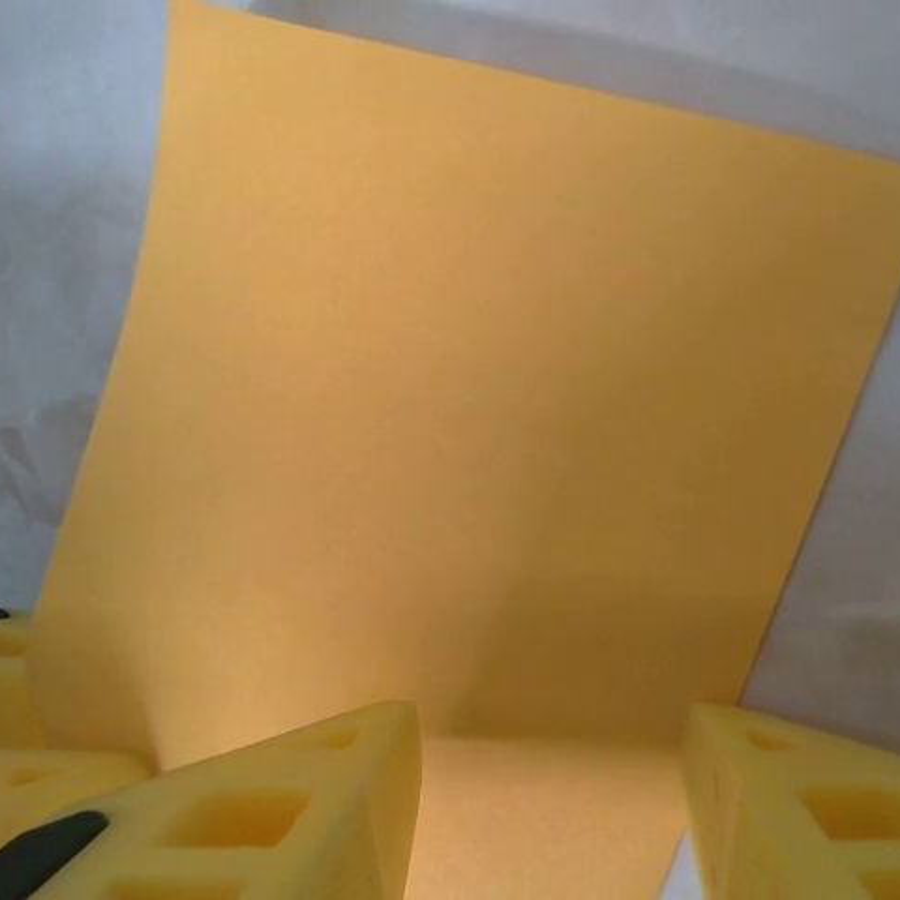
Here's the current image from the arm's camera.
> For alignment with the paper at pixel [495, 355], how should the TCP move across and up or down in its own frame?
0.7 cm to the left, 4.5 cm up
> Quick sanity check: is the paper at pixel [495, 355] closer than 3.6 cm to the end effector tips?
No
